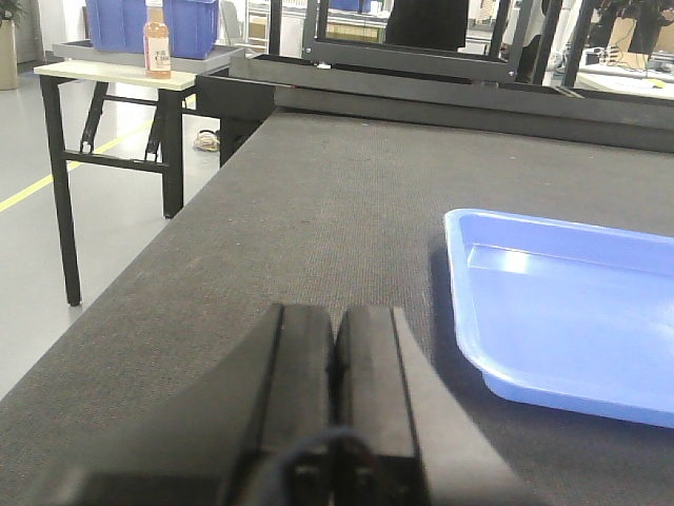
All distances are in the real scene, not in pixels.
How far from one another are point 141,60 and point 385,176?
38.49 inches

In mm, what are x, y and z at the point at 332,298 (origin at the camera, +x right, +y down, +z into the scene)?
(6, 55, 411)

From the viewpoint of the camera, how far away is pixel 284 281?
42.7cm

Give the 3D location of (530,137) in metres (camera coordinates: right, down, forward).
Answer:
(0.381, -0.171, 0.969)

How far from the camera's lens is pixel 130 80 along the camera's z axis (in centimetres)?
126.5

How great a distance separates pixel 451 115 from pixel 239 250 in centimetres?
63.6

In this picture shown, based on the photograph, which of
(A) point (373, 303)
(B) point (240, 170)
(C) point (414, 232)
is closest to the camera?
(A) point (373, 303)

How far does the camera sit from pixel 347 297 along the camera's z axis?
0.412m

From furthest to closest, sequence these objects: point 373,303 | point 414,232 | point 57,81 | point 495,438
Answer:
point 57,81 → point 414,232 → point 373,303 → point 495,438

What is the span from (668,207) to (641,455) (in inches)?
19.68

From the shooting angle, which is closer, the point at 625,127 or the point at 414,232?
the point at 414,232

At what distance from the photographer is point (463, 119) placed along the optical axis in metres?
0.976

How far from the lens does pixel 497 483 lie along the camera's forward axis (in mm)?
63

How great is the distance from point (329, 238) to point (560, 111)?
652mm

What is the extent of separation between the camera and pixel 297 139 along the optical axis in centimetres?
84.0

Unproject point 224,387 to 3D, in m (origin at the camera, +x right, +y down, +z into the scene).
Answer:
(-0.015, 0.024, 0.080)

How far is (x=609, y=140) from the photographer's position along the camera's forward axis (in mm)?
960

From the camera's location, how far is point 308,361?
0.091 metres

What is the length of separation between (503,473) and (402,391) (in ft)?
0.071

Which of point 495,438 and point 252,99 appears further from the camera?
point 252,99

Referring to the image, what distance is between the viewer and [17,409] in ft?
0.923

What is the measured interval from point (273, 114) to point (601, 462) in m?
0.823

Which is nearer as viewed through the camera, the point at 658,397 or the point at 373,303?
the point at 658,397
